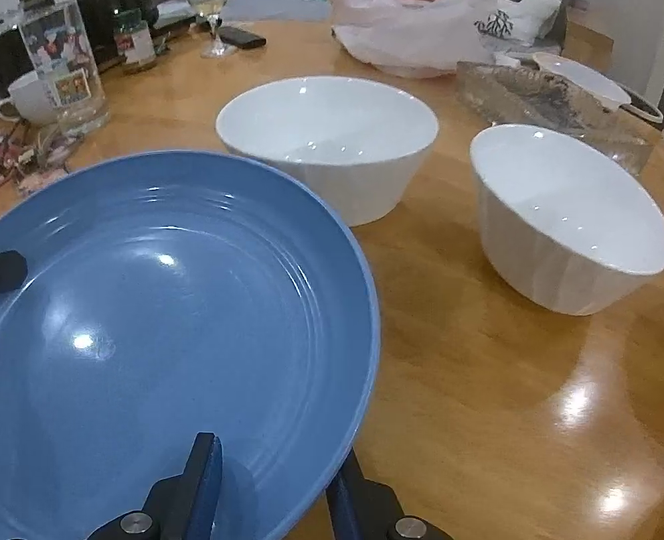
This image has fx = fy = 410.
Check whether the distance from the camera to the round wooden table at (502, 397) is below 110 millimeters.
Nope
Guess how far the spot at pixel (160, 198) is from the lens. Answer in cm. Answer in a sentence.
Looking through the camera, the spot at pixel (160, 198) is about 18.4 centimeters away.
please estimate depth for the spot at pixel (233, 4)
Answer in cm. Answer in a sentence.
The estimated depth of the spot at pixel (233, 4) from the camera is 136.3 centimeters.
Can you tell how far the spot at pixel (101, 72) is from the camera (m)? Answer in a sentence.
Seen from the camera, the spot at pixel (101, 72) lies at a depth of 0.518 meters.
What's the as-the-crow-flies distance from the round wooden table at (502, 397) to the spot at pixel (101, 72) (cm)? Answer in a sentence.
The 3D distance between the round wooden table at (502, 397) and the spot at pixel (101, 72) comes to 66.3 centimeters.
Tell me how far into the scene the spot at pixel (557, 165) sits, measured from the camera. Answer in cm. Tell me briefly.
The depth of the spot at pixel (557, 165) is 22.3 centimeters.
